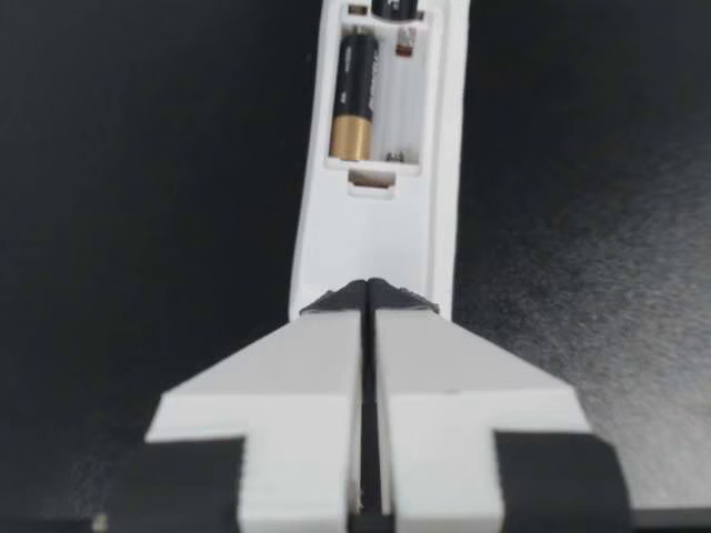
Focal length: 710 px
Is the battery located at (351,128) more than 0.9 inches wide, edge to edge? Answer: No
